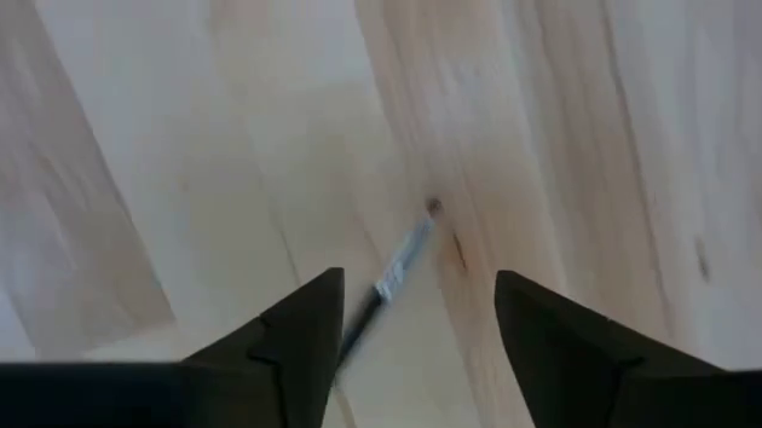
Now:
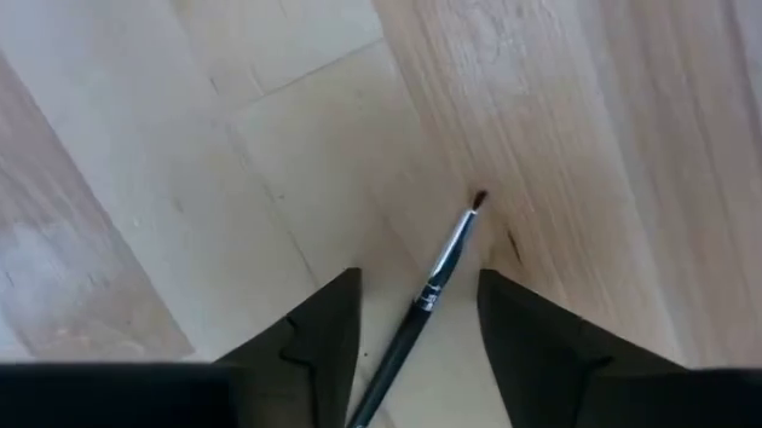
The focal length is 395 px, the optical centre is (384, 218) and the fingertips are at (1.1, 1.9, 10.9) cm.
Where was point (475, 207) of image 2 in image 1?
[431, 213]
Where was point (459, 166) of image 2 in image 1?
[418, 174]
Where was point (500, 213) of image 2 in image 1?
[449, 218]
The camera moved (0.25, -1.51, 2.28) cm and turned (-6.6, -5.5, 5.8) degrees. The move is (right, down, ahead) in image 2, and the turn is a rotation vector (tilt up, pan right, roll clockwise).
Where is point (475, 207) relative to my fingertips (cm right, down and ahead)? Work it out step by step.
In image 1: (431, 213)
Lens distortion: small
Corrected for the turn = (431, 213) rotated by (6.6, 5.5, -5.8) degrees = (467, 160)
Parallax in y = 160 - 207 = -47 px
Pixels from centre = 160 - 218 = -58 px
Depth = (focal length × move down - pixels from centre × move ahead) / parallax = (395 × (-1.51) - (-58) × 2.28) / (-47) = (-596.45 - (-132.24)) / (-47) = -464.21 / (-47) = 9.9 cm
Right of the camera = (x - centre x) × depth / focal length = (475 - 384) × 9.9 / 395 = 2.3 cm
Down from the camera = (y - centre y) × depth / focal length = (207 - 218) × 9.9 / 395 = -0.3 cm
Offset = (right, down, depth) - fingertips = (2.3, -0.3, 9.9) - (1.1, 1.9, 10.9) = (1.2, -2.2, -1.0) cm
Between the fingers? no
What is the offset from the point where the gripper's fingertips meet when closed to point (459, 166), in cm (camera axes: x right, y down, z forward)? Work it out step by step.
In image 1: (418, 174)
Lens distortion: small
Corrected for the turn = (418, 174) rotated by (6.6, 5.5, -5.8) degrees = (451, 121)
Parallax in y = 121 - 166 = -45 px
Pixels from centre = 121 - 218 = -97 px
Depth = (focal length × move down - pixels from centre × move ahead) / parallax = (395 × (-1.51) - (-97) × 2.28) / (-45) = (-596.45 - (-221.16)) / (-45) = -375.29 / (-45) = 8.3 cm
Right of the camera = (x - centre x) × depth / focal length = (459 - 384) × 8.3 / 395 = 1.6 cm
Down from the camera = (y - centre y) × depth / focal length = (166 - 218) × 8.3 / 395 = -1.1 cm
Offset = (right, down, depth) - fingertips = (1.6, -1.1, 8.3) - (1.1, 1.9, 10.9) = (0.5, -3.0, -2.6) cm
Between the fingers? no
